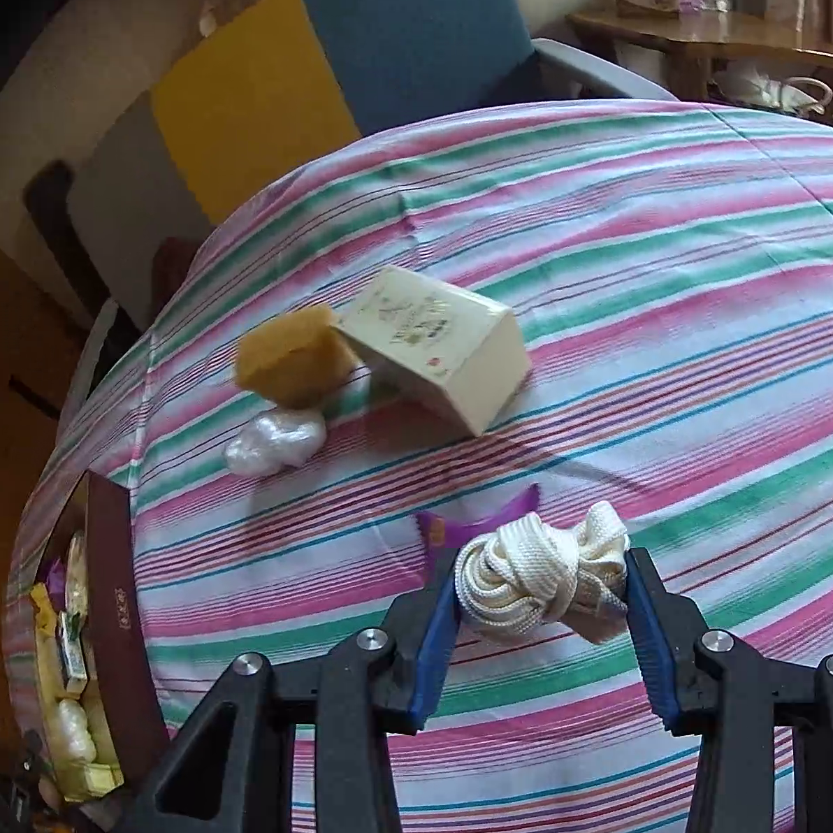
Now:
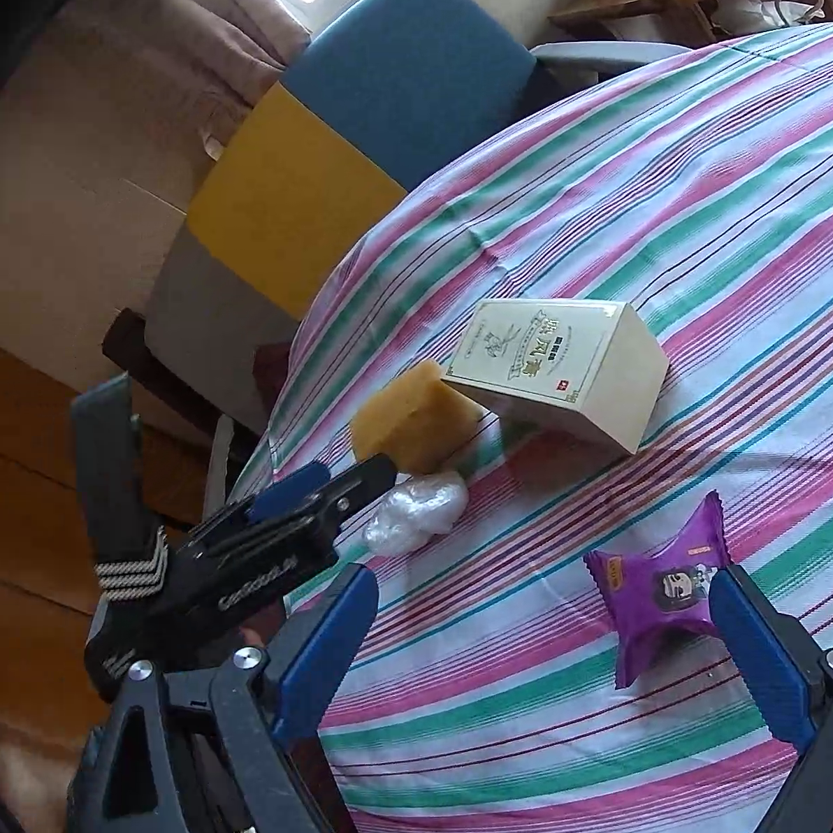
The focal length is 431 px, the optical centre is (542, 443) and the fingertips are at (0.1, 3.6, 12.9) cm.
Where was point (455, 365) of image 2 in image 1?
[347, 317]
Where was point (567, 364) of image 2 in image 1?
[443, 345]
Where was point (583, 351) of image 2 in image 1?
[460, 338]
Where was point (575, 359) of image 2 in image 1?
[452, 342]
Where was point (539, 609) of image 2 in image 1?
[367, 554]
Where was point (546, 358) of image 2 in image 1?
[427, 335]
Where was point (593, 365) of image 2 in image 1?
[466, 352]
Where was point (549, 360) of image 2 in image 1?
[429, 337]
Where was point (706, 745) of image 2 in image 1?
[497, 703]
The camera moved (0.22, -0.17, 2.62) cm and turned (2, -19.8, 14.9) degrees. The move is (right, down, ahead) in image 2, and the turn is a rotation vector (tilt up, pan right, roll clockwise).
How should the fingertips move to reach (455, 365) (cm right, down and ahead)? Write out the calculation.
In image 1: (347, 317)
Lens distortion: too large to triangulate
Depth by eye ≈ 21.6 cm
Right of the camera ≈ -4.5 cm
Down from the camera ≈ -4.0 cm
Offset = (right, down, depth) - fingertips = (-4.5, -4.0, 21.6) - (0.1, 3.6, 12.9) = (-4.6, -7.6, 8.7) cm
If I closed now, would that point be between the fingertips? no
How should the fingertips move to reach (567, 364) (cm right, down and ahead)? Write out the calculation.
In image 1: (443, 345)
Lens distortion: small
Without the rotation = (443, 345) rotated by (-2, 19.8, -14.9) degrees = (573, 372)
Parallax in y = 372 - 364 = 8 px, too small to triangulate
Depth by eye ≈ 17.2 cm
Right of the camera = (x - centre x) * depth / focal length = (567 - 542) * 17.2 / 431 = 1.0 cm
Down from the camera = (y - centre y) * depth / focal length = (364 - 443) * 17.2 / 431 = -3.2 cm
Offset = (right, down, depth) - fingertips = (1.0, -3.2, 17.2) - (0.1, 3.6, 12.9) = (0.9, -6.8, 4.3) cm
If I closed now, would that point be between the fingertips? no
